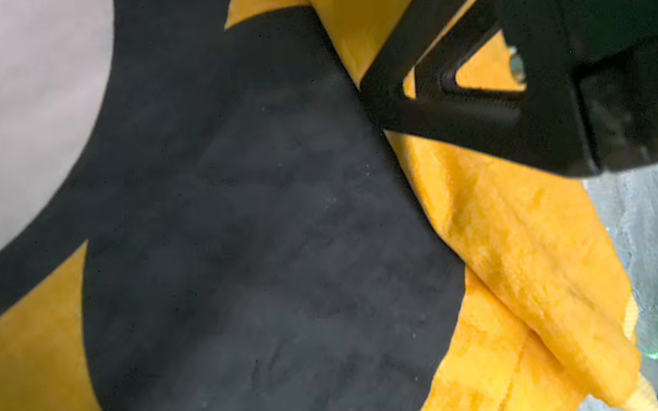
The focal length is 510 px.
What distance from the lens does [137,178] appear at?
150mm

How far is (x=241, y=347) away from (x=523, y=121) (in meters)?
0.098

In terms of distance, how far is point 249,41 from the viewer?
173 mm

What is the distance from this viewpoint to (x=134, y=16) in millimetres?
157

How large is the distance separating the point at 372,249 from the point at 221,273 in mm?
54

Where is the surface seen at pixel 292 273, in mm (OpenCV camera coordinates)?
(-10, 20, 167)

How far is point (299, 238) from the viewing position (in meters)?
0.170

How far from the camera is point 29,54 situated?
145 millimetres

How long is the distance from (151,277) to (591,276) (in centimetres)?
18.2

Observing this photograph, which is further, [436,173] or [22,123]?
[436,173]

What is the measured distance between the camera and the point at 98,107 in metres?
0.151

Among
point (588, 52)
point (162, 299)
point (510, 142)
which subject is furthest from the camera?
point (162, 299)

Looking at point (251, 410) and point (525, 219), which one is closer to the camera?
point (251, 410)

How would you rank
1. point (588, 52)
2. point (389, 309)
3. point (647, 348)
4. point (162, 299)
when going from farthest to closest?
point (647, 348) > point (389, 309) > point (162, 299) > point (588, 52)

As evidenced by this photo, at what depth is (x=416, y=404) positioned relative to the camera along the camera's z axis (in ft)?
0.595

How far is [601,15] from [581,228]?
5.97 inches

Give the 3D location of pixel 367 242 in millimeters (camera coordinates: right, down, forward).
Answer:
(15, 12, 182)

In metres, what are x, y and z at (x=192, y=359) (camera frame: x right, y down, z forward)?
(-0.035, 0.039, 0.148)

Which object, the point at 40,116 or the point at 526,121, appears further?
the point at 40,116

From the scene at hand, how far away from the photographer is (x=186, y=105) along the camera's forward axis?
0.160m

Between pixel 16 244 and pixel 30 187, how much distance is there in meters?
0.015

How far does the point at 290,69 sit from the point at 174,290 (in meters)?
0.077

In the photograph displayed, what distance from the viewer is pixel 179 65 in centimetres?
16.1
